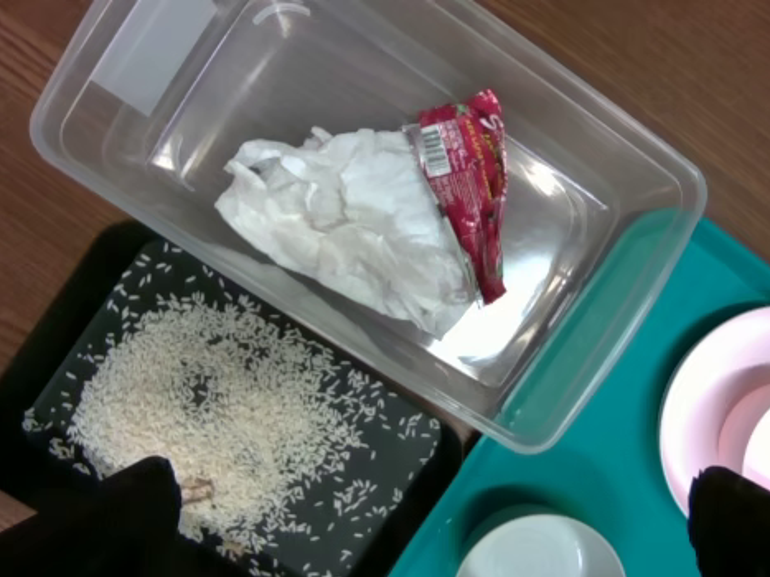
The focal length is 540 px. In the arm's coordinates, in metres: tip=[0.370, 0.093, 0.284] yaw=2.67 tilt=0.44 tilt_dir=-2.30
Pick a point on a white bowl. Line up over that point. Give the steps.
White bowl: at (543, 554)
Where the gripper would land: (389, 332)
Gap right in the picture: about 0.114 m
Gap up in the picture: about -0.166 m
Picture right, in the arm's axes = (cos(yaw), sin(yaw)) = (cos(2.67), sin(2.67)) = (-0.891, 0.454)
Picture up, in the arm's axes = (-sin(yaw), cos(yaw)) = (-0.454, -0.891)
Move = gap right * picture right + gap up * picture up = 0.114 * (-0.891, 0.454) + (-0.166) * (-0.454, -0.891) = (-0.026, 0.200) m
Target = tip + move = (0.370, 0.093) + (-0.026, 0.200) = (0.344, 0.293) m
Length of the move = sqrt((-0.026)^2 + 0.200^2) = 0.202 m
Already lined up (within 0.02 m)? 0.202 >= 0.02, so no
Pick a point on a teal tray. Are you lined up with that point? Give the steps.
Teal tray: at (594, 477)
Where the gripper would land: (389, 332)
Gap right in the picture: about 0.154 m
Gap up in the picture: about -0.110 m
Picture right, in the arm's axes = (cos(yaw), sin(yaw)) = (cos(2.67), sin(2.67)) = (-0.891, 0.454)
Picture up, in the arm's axes = (-sin(yaw), cos(yaw)) = (-0.454, -0.891)
Move = gap right * picture right + gap up * picture up = 0.154 * (-0.891, 0.454) + (-0.110) * (-0.454, -0.891) = (-0.087, 0.168) m
Target = tip + move = (0.370, 0.093) + (-0.087, 0.168) = (0.283, 0.261) m
Length of the move = sqrt((-0.087)^2 + 0.168^2) = 0.189 m
Lined up (within 0.02 m)? 0.189 >= 0.02, so no
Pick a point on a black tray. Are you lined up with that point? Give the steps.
Black tray: at (9, 459)
Where the gripper would land: (389, 332)
Gap right in the picture: about -0.254 m
Gap up in the picture: about -0.085 m
Picture right, in the arm's axes = (cos(yaw), sin(yaw)) = (cos(2.67), sin(2.67)) = (-0.891, 0.454)
Picture up, in the arm's axes = (-sin(yaw), cos(yaw)) = (-0.454, -0.891)
Move = gap right * picture right + gap up * picture up = -0.254 * (-0.891, 0.454) + (-0.085) * (-0.454, -0.891) = (0.265, -0.040) m
Target = tip + move = (0.370, 0.093) + (0.265, -0.040) = (0.635, 0.053) m
Length of the move = sqrt(0.265^2 + (-0.040)^2) = 0.268 m
Lined up (within 0.02 m)? 0.268 >= 0.02, so no
